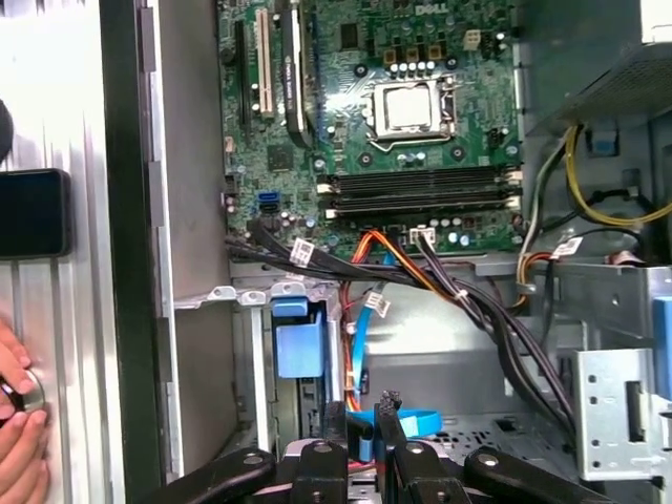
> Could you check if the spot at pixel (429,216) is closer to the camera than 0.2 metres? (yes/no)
no
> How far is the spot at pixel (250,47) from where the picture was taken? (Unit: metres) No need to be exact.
0.35 metres
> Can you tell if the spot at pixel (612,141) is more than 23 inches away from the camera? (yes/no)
no
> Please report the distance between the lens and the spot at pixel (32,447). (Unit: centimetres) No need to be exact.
37 centimetres
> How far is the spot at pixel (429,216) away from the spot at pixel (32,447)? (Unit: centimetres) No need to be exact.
40 centimetres
